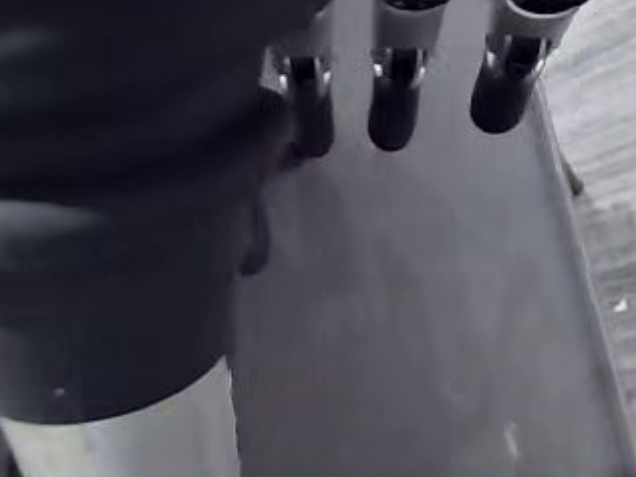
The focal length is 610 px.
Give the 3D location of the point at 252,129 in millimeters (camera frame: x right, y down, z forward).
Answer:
(-6, -11, 60)

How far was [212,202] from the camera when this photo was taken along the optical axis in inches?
2.24

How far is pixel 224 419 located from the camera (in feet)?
0.237

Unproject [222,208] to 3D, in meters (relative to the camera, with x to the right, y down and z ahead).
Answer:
(-0.009, -0.003, 0.058)

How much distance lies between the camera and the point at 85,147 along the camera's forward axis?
50 mm

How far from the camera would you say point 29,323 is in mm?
55

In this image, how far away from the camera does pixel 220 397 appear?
7.0 cm

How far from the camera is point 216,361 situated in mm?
68

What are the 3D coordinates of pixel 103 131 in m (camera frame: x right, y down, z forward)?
(-0.018, -0.009, 0.050)

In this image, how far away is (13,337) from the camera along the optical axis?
0.056 meters

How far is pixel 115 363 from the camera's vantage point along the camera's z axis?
59 mm

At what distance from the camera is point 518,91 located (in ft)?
0.519
